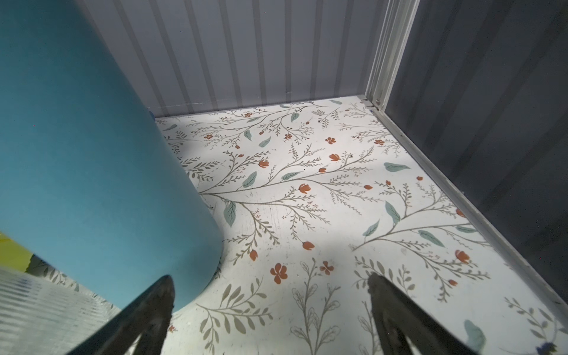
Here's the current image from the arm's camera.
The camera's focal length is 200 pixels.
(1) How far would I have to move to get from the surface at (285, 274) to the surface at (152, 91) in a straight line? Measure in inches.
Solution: Best guess: 17.1 in.
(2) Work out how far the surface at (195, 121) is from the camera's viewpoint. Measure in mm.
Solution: The surface at (195, 121) sits about 398 mm away.
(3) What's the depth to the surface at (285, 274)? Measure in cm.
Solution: The surface at (285, 274) sits about 19.0 cm away.
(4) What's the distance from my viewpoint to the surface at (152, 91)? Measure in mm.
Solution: 422 mm.
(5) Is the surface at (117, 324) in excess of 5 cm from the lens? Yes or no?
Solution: yes
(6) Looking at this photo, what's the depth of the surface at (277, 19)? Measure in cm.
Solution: Depth: 36.1 cm.
